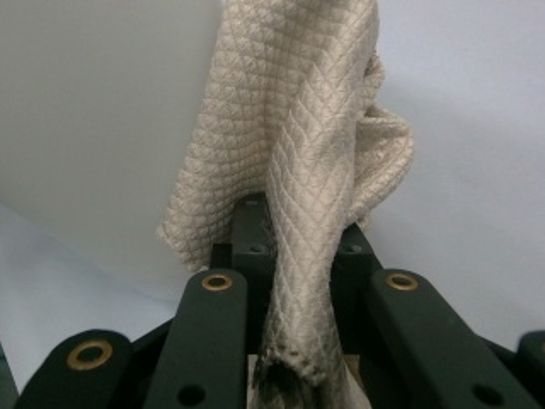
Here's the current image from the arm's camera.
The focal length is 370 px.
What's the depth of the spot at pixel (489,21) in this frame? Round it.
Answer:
0.18 m.
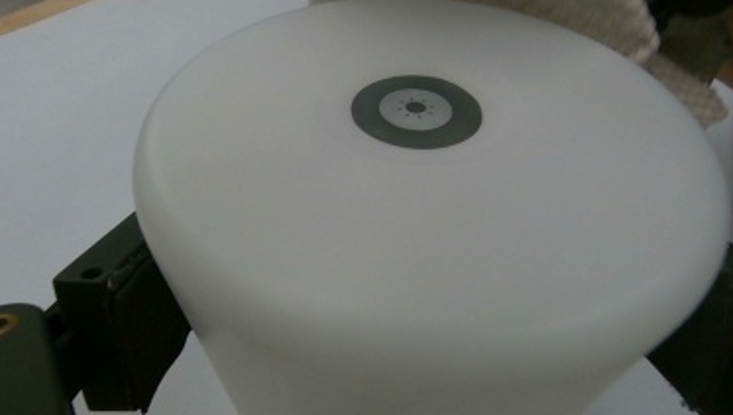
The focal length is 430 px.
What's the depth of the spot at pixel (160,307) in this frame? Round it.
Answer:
0.08 m.
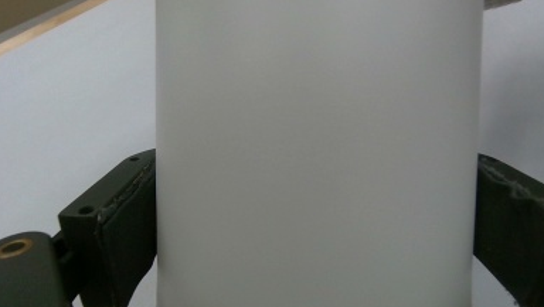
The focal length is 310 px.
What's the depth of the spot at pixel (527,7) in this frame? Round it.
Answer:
0.26 m.
